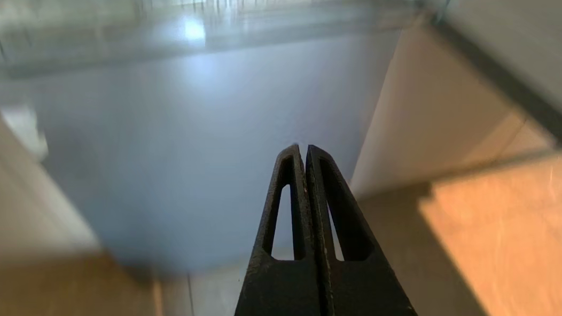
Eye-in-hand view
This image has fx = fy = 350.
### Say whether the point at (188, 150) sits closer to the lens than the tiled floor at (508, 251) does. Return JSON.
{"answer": true}

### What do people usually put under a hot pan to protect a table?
A trivet or heat mat

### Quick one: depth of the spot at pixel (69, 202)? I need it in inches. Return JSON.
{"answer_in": 24.5}

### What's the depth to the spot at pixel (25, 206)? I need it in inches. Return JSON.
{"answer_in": 27.6}

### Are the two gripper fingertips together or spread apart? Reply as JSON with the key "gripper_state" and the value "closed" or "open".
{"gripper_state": "closed"}

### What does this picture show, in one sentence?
It shows a black gripper in front of a blurry indoor scene with a large bluish-grey surface and a brownish floor.

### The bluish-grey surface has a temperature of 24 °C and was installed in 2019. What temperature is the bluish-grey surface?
The bluish-grey surface is at 24 °C.

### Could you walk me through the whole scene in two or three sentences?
A black two-fingered gripper points up into the view from the bottom edge. Behind it, everything is out of focus: a broad bluish-grey surface fills much of the middle, with a paler ledge along the top. Brownish flooring shows at the bottom, and a brighter orange-toned area is at the right.

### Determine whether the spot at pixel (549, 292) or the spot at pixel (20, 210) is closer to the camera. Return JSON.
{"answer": "spot at pixel (20, 210)"}

